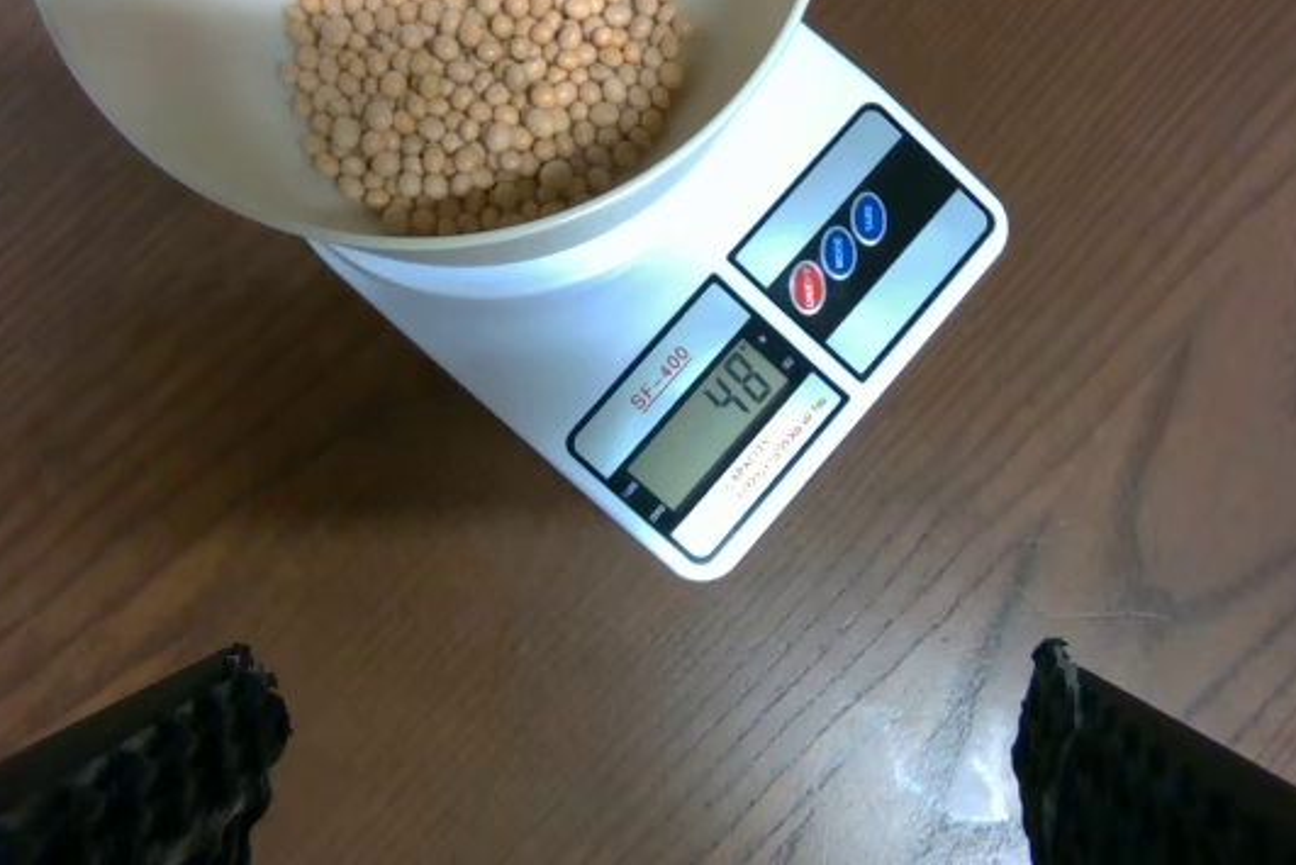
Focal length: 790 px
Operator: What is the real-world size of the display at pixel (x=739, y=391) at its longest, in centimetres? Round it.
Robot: ~5 centimetres
